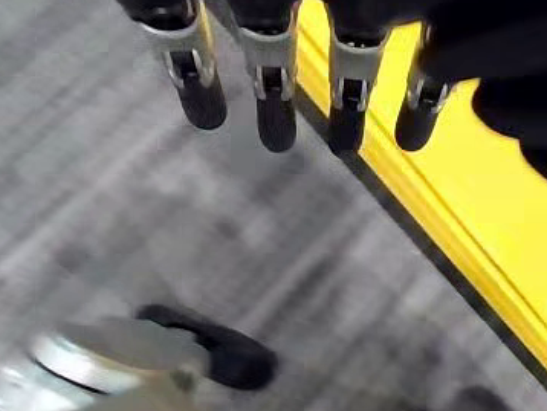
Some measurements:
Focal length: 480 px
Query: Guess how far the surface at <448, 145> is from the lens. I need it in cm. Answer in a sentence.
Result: The surface at <448, 145> is at a depth of 48.5 cm.
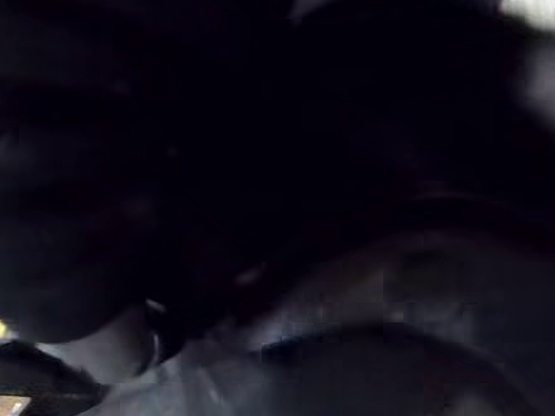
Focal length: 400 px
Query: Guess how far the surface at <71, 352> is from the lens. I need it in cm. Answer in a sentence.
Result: The surface at <71, 352> is at a depth of 9.7 cm.
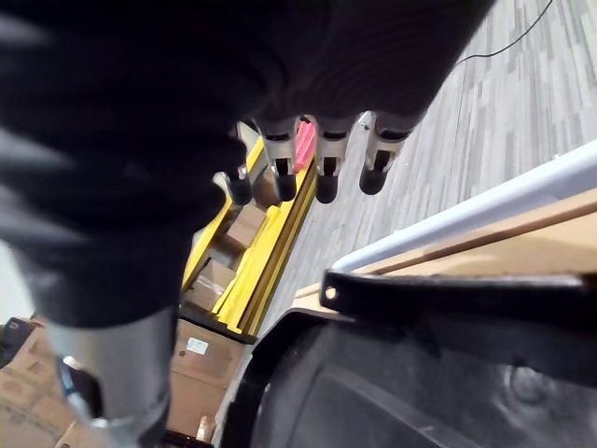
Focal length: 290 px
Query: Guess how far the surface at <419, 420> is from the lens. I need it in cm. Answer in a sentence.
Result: The surface at <419, 420> is at a depth of 14.5 cm.
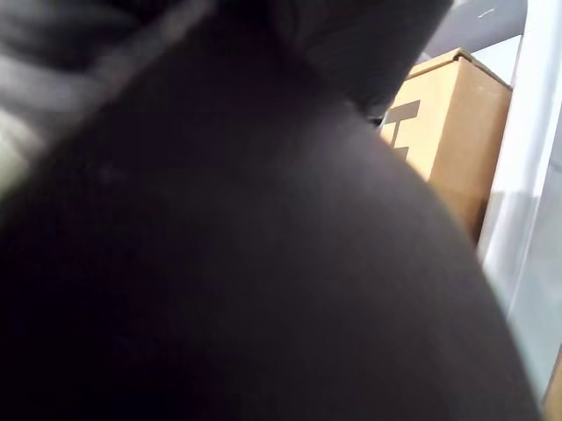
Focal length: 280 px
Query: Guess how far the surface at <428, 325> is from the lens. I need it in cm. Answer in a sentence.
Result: The surface at <428, 325> is at a depth of 6.9 cm.
